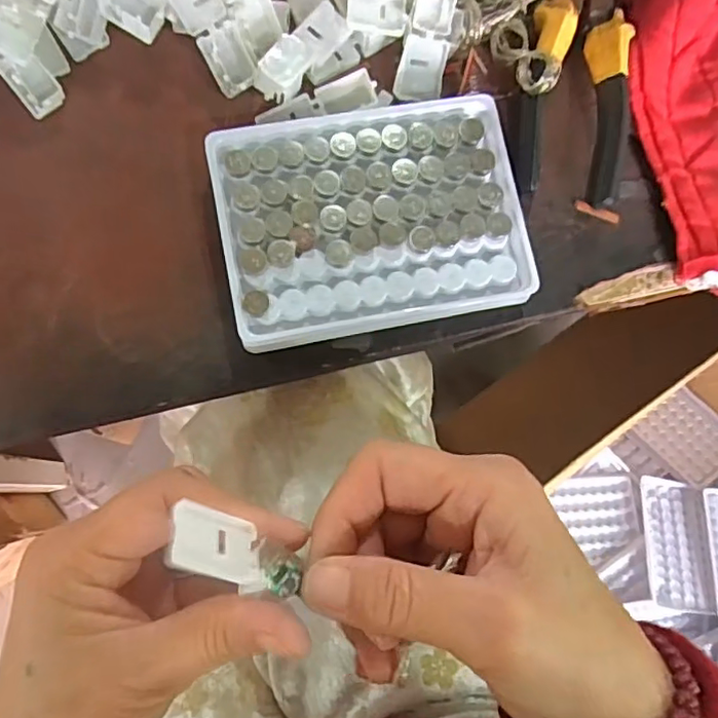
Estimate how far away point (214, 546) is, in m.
0.173
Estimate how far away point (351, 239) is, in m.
0.258
